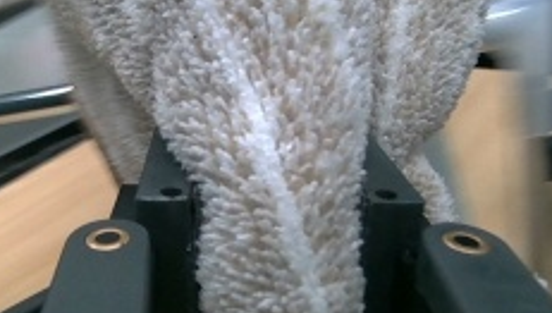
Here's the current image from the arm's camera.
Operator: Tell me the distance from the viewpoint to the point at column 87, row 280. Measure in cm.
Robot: 6.1 centimeters
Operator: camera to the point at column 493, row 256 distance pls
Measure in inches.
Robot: 2.8 inches
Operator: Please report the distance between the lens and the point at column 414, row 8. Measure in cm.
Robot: 9.9 centimeters
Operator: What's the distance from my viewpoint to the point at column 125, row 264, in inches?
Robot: 2.5 inches
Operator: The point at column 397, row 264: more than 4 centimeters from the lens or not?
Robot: yes
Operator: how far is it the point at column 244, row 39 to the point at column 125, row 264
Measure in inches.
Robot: 1.4 inches
